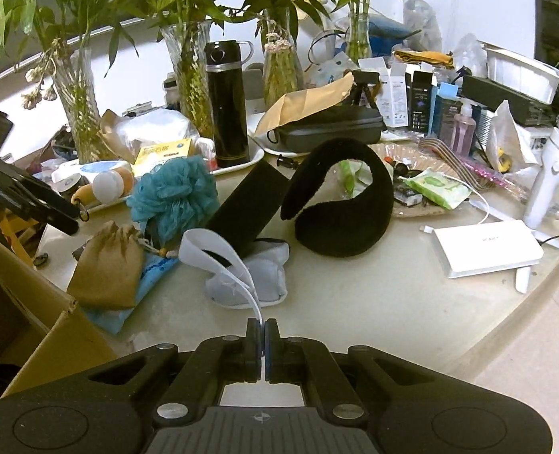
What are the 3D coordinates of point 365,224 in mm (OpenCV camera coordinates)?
(112, -4, 380)

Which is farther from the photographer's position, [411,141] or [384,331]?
[411,141]

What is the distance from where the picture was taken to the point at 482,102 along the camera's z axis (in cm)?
57.3

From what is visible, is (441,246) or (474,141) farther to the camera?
(474,141)

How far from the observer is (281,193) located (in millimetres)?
293

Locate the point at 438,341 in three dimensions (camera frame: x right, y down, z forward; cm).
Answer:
(16.5, 11.3, 25.9)

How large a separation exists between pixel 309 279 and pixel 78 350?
0.26 metres

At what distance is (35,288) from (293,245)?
30.2 centimetres

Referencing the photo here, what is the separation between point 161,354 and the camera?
7.9 cm

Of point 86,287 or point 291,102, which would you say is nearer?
point 86,287

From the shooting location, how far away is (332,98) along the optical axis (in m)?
0.48

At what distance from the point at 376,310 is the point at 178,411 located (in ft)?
0.91

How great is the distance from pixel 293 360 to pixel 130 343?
0.25 metres

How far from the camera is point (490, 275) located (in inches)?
12.59

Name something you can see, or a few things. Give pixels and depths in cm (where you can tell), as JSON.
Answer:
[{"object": "black foam block", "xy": [249, 208], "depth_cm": 27.9}, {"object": "flat white box", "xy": [485, 252], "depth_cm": 31.5}, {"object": "open cardboard box", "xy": [6, 296]}, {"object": "pouch", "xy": [110, 268], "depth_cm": 30.9}, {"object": "black earmuff", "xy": [345, 204], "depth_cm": 41.9}, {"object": "black flask", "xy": [230, 105], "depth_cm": 49.0}]

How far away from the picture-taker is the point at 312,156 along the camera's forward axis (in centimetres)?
34.3

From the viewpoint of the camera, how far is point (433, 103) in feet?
2.00

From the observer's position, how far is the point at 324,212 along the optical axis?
16.30 inches
